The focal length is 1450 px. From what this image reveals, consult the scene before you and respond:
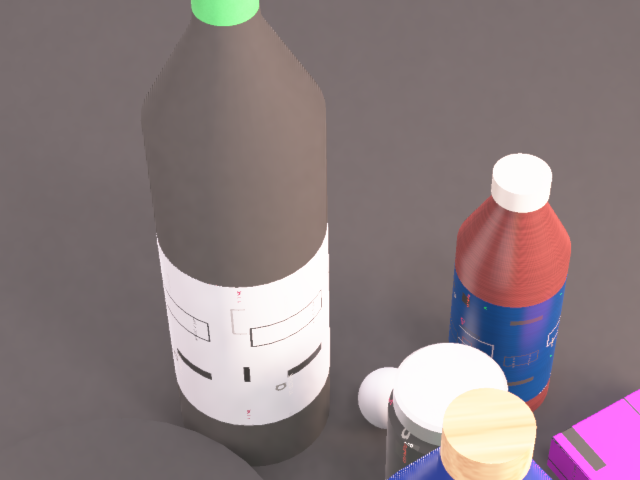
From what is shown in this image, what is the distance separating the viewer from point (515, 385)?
2.702 ft

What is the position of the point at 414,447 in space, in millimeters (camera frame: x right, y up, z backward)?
(47, -103, -722)

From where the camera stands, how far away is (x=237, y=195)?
669 millimetres

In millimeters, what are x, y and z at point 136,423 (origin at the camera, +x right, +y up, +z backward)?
(-104, -104, -825)

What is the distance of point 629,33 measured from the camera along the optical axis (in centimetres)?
109.0

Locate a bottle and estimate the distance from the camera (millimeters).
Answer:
(513, 277), 759 millimeters

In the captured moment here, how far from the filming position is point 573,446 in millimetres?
802

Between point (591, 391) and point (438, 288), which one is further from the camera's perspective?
point (438, 288)

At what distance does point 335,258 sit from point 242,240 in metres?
0.252

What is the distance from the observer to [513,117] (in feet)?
3.373

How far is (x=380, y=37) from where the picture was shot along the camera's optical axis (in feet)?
3.579

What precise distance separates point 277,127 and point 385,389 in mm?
220

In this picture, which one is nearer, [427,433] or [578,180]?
[427,433]

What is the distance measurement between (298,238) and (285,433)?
0.499 ft

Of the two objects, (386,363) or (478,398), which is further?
(386,363)

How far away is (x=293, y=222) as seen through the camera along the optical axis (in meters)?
0.696

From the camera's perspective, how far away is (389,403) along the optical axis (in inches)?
29.15
